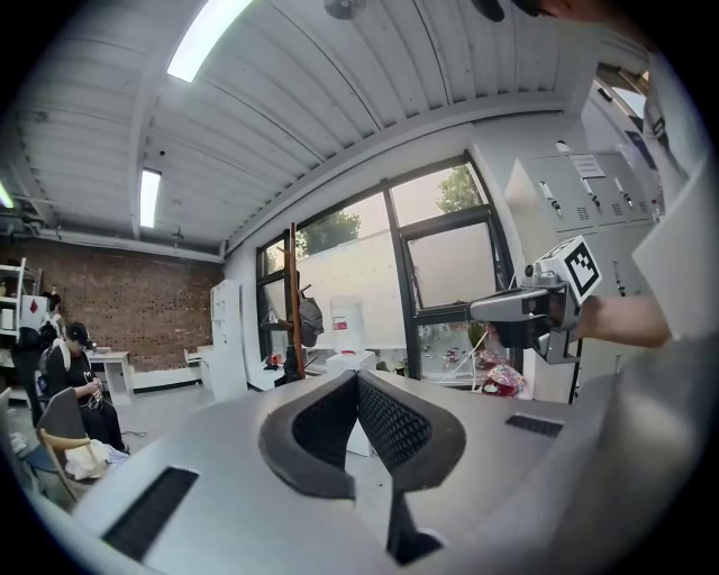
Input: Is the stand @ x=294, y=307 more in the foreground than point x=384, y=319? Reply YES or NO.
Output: YES
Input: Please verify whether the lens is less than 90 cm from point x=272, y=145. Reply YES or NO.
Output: NO
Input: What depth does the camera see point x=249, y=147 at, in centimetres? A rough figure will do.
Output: 129 cm
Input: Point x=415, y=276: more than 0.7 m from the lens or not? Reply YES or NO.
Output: YES
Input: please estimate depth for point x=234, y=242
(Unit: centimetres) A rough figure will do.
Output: 290 cm
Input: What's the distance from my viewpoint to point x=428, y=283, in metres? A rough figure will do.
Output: 1.62 m
